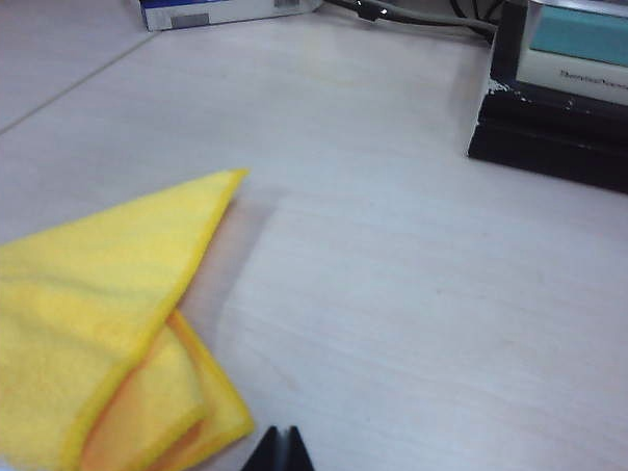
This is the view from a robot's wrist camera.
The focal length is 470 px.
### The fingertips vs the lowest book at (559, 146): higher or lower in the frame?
lower

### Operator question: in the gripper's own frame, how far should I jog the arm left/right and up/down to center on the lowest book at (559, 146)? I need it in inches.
6.6 right, then 1.2 down

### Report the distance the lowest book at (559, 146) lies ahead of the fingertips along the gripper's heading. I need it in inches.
10.4

